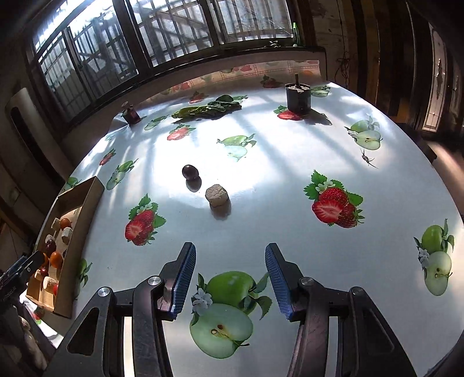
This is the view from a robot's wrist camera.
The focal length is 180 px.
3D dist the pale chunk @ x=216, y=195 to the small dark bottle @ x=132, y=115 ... 24.7 inches.
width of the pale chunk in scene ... 1.0 inches.
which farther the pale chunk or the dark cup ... The dark cup.
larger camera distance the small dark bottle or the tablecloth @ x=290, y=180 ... The small dark bottle.
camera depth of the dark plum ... 10.3 inches.
